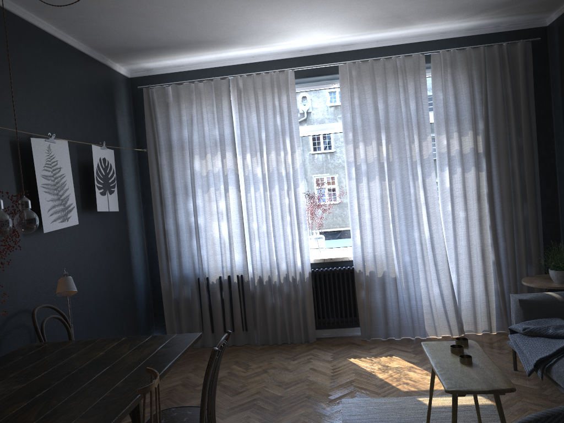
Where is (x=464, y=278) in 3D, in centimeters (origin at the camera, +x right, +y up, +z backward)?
(180, -59, -482)

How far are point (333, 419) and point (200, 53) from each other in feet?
11.7

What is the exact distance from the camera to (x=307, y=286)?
496 centimetres

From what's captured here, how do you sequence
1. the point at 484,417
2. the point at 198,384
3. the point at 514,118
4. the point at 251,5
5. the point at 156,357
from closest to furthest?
the point at 156,357, the point at 484,417, the point at 251,5, the point at 198,384, the point at 514,118

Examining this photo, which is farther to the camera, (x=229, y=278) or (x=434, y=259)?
(x=229, y=278)

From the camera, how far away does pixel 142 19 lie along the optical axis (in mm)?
3859

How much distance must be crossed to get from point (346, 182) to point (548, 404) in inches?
102

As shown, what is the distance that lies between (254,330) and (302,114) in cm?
236

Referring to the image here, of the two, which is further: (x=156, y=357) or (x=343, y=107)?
(x=343, y=107)

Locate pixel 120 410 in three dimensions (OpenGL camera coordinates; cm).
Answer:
(-63, -74, -190)

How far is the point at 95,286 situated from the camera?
13.8 ft

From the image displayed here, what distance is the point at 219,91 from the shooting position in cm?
498

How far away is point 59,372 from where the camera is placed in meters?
2.44

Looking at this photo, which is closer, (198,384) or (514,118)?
(198,384)

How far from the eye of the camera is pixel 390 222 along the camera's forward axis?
15.8ft

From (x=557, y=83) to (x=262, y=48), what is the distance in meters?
2.86

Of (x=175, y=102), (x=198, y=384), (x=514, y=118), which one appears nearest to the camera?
(x=198, y=384)

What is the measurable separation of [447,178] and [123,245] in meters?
3.25

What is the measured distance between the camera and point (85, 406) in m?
1.97

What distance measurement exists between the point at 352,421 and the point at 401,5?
3253 millimetres

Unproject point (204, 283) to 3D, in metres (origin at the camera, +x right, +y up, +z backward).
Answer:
(-0.82, -0.67, -5.11)

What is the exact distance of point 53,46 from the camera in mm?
3870

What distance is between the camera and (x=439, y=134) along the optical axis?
477 cm
